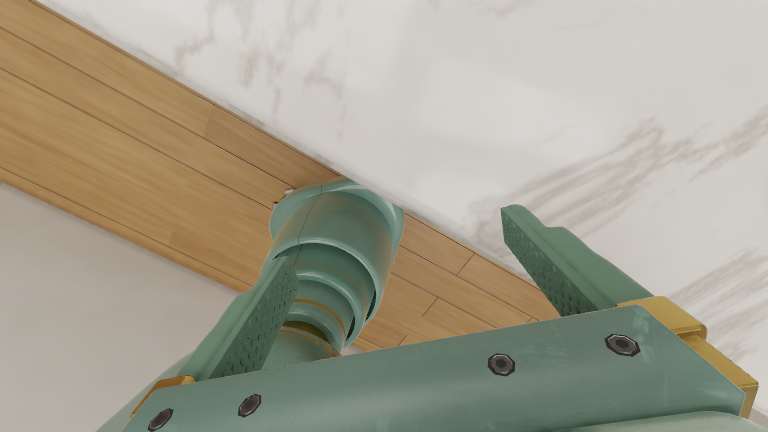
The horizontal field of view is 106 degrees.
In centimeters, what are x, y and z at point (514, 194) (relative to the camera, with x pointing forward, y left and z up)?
(20.3, -9.1, 1.5)

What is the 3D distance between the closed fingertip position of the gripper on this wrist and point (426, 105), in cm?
9.5

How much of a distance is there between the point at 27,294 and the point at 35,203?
0.51 m

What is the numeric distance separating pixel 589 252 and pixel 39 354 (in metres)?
1.39

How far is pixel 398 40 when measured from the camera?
6.69 inches

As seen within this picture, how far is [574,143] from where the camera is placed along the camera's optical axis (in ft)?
0.62

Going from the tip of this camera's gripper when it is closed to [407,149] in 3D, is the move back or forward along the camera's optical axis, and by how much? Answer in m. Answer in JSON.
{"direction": "forward", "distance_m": 0.042}

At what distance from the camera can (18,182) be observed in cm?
123.3

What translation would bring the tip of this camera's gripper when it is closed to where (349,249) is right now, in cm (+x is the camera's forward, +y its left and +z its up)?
(52.9, 8.6, -6.2)

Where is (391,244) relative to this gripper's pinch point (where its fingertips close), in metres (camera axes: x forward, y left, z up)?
(0.756, -0.018, -0.072)

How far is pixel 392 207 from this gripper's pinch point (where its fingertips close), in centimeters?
77.9

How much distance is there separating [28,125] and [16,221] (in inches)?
14.94

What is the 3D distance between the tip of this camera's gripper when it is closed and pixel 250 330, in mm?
74

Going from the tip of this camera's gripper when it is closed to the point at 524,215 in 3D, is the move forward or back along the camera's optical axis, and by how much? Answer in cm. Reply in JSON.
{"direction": "back", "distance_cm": 2.5}

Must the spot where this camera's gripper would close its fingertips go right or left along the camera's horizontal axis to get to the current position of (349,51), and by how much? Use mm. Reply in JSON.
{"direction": "left", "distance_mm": 26}

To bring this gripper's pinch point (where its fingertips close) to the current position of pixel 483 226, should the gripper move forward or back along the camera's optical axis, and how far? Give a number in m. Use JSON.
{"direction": "forward", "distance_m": 0.061}

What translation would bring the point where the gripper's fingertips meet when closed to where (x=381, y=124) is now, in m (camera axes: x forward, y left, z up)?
(0.037, 0.007, 0.077)

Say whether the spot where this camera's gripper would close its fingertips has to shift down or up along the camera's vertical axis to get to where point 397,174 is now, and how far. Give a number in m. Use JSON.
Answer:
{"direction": "up", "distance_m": 0.046}

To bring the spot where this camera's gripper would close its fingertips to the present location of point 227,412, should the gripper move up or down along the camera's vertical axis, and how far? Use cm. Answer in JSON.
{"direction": "down", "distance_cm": 2.3}

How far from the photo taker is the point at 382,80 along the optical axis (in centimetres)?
17.8
